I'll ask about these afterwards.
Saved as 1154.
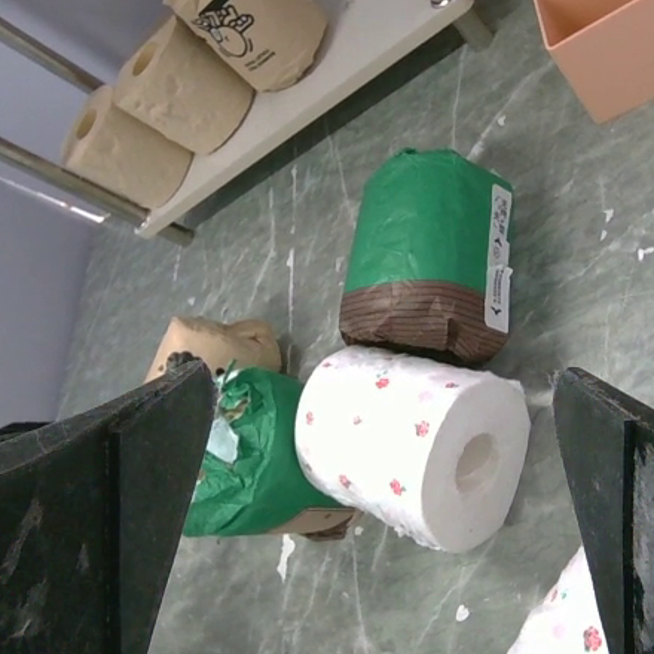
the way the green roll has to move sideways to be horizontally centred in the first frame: left.
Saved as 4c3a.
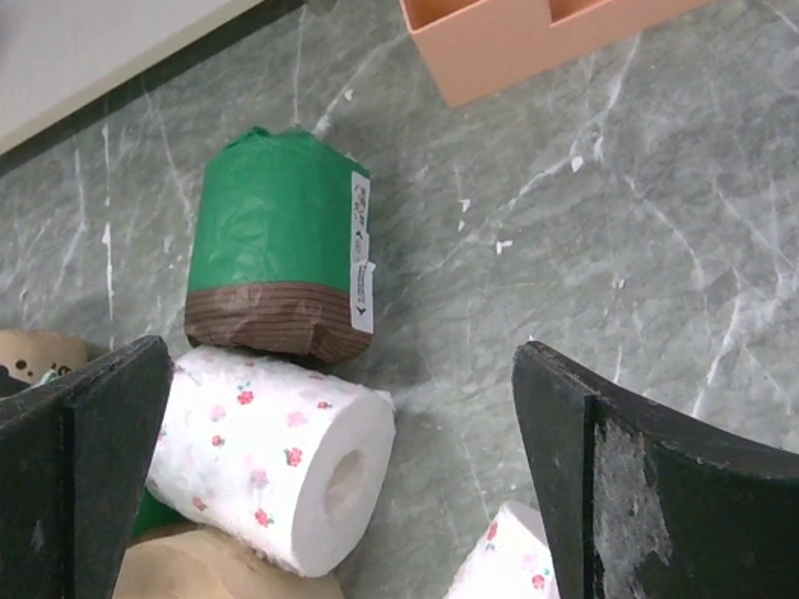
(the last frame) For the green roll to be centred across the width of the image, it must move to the right.
